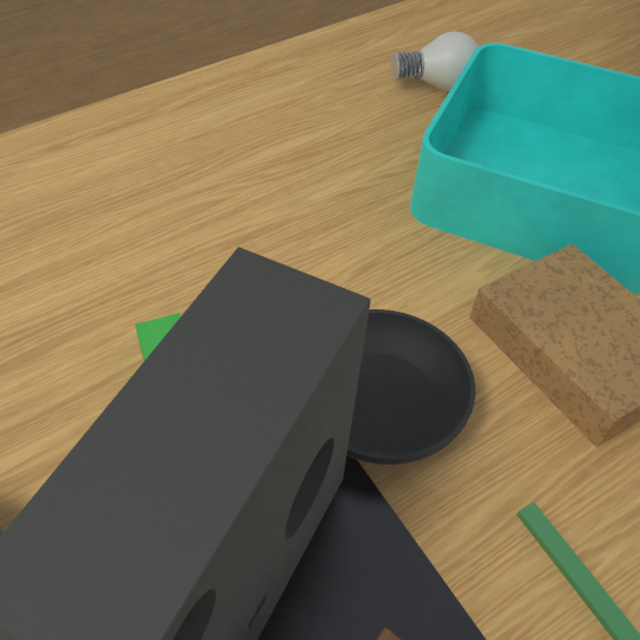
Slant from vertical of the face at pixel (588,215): 0 deg
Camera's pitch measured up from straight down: 40 deg
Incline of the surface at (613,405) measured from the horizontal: 0 deg
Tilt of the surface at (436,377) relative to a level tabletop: 39 deg
